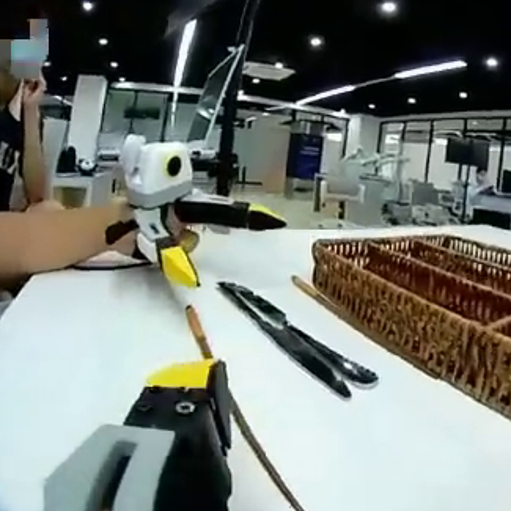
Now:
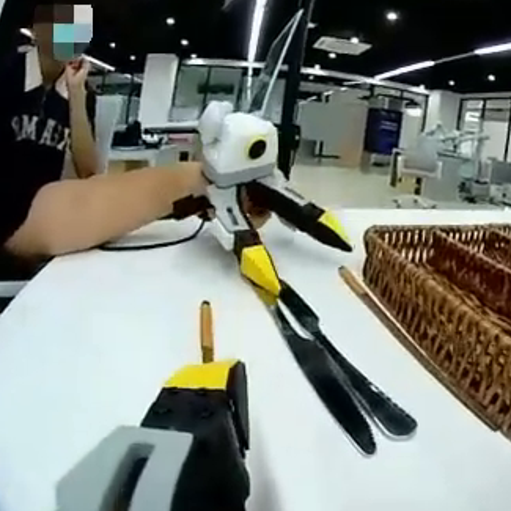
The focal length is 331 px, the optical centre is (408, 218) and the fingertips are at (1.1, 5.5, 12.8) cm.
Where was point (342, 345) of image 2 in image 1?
[307, 331]
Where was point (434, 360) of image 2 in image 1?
[381, 336]
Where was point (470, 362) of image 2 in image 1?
[410, 333]
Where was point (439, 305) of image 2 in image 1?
[382, 292]
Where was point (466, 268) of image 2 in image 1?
[398, 269]
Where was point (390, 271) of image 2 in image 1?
[338, 273]
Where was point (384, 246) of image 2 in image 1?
[331, 254]
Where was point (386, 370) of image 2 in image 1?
[346, 344]
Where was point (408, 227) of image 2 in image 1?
[346, 240]
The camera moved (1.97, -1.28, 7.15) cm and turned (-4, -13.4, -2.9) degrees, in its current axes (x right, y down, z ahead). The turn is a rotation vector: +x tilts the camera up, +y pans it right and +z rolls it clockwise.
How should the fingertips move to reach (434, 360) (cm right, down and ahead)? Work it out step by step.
Match in image 1: (381, 336)
Lens distortion: too large to triangulate
Depth ≈ 21.1 cm
Right of the camera ≈ 1.8 cm
Down from the camera ≈ 9.7 cm
From the fingertips = (right, down, depth) - fingertips = (1.8, 9.7, 21.1) - (1.1, 5.5, 12.8) = (0.7, 4.2, 8.3) cm
Between the fingers? no
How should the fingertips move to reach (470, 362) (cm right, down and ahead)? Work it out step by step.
Match in image 1: (410, 333)
Lens distortion: too large to triangulate
Depth ≈ 18.0 cm
Right of the camera ≈ 3.7 cm
Down from the camera ≈ 8.5 cm
From the fingertips = (right, down, depth) - fingertips = (3.7, 8.5, 18.0) - (1.1, 5.5, 12.8) = (2.6, 3.0, 5.2) cm
Between the fingers? no
